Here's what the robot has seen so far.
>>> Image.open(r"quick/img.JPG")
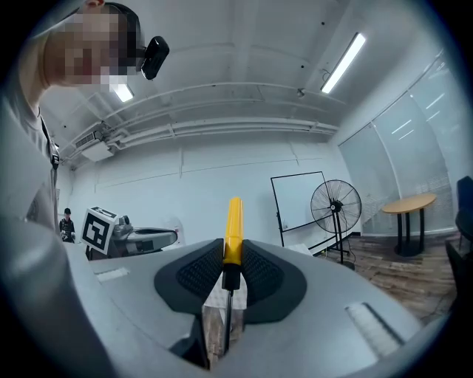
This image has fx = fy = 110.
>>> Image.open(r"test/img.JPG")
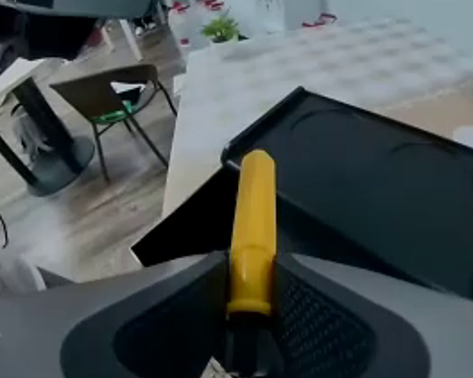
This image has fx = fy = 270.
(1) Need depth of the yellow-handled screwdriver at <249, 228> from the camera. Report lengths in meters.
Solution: 0.12
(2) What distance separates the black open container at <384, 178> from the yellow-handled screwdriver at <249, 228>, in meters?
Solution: 0.15
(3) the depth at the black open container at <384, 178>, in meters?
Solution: 0.21
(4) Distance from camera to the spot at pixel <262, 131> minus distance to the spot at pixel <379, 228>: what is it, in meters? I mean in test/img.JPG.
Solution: 0.09
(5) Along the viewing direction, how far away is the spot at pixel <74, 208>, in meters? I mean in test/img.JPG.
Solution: 1.52
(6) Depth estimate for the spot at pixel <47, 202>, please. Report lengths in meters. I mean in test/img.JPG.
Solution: 1.60
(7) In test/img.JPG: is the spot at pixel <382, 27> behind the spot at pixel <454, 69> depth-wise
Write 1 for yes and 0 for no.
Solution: 1
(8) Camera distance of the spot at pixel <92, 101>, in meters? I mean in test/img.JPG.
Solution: 1.13
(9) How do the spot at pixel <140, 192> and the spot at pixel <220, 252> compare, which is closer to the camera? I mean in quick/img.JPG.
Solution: spot at pixel <220, 252>
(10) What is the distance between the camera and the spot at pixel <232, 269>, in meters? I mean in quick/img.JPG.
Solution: 0.09
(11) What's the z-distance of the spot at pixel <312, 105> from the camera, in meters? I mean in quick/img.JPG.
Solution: 2.09
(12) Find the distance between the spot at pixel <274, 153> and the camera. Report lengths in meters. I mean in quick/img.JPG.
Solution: 2.18
